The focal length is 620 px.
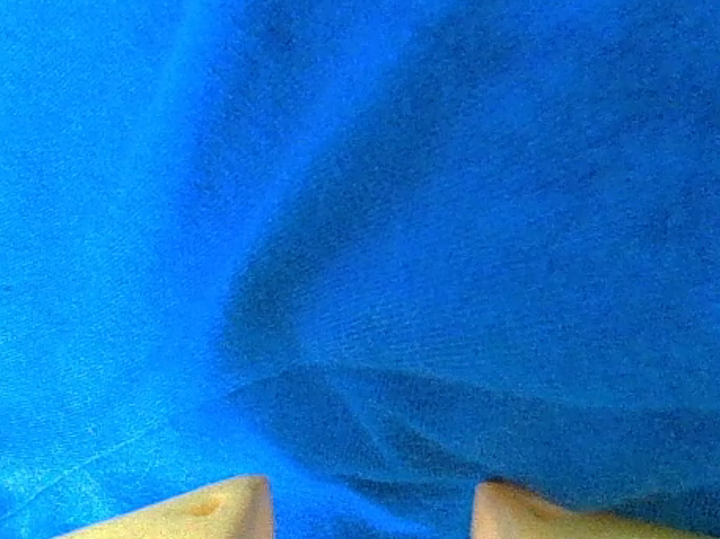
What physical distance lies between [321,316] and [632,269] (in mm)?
42

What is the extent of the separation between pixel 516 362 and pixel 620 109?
3.1 cm

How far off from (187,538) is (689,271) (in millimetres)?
63

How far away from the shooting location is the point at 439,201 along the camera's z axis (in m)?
0.077

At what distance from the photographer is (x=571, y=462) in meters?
0.077

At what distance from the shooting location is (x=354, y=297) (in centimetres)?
8.4

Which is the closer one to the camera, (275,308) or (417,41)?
(417,41)

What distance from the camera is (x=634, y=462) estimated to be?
7.2 cm

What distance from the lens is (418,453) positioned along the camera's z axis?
89mm

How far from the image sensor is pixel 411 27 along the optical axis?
0.231 feet

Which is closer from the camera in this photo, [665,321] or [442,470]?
[665,321]

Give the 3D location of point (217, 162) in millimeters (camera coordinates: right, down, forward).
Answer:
(-20, -15, 90)

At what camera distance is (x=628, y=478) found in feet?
0.239

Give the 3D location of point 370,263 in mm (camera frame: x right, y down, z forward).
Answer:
(1, -1, 83)

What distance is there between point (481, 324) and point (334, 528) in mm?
53

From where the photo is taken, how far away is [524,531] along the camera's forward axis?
0.246 feet

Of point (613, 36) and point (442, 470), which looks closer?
point (613, 36)

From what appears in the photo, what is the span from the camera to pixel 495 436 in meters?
0.082

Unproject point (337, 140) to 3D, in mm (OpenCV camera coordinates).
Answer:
(-3, -16, 79)
